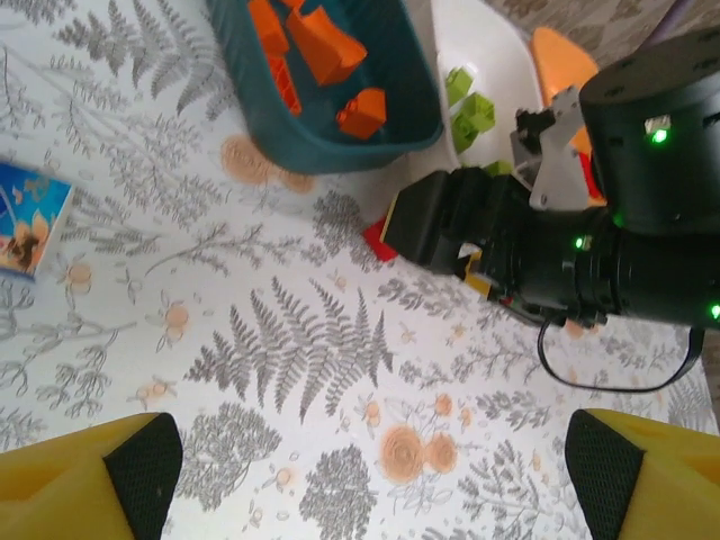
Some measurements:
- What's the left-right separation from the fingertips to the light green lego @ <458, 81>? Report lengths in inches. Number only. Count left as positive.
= -3.7
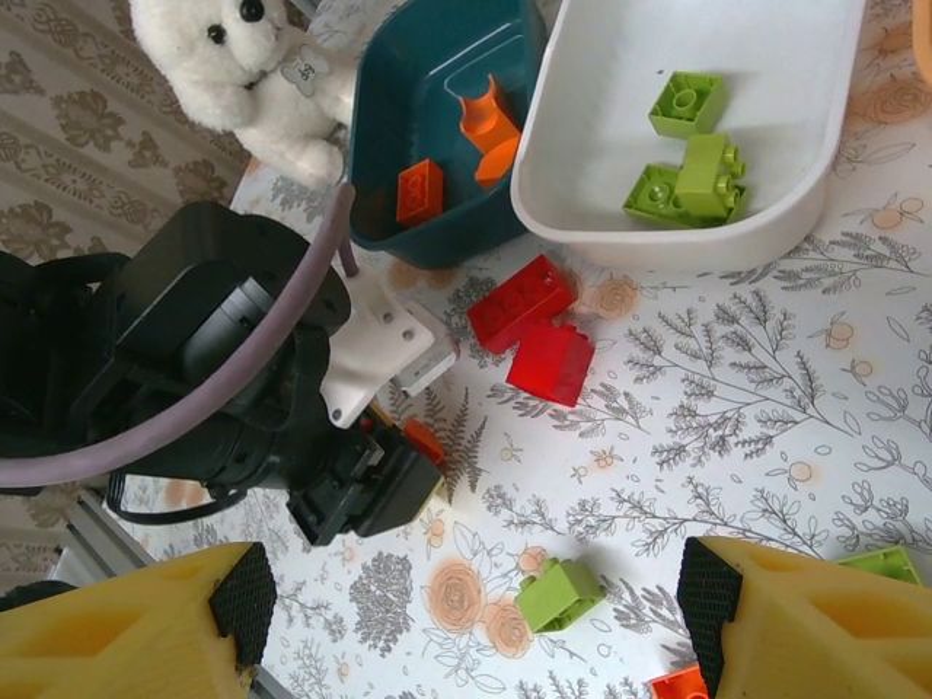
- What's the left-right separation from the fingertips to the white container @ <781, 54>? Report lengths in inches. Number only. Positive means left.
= -7.2
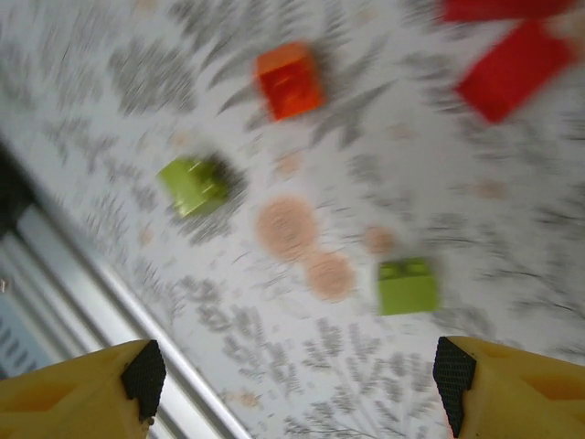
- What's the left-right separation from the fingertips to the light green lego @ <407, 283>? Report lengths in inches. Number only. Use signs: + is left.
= -2.3
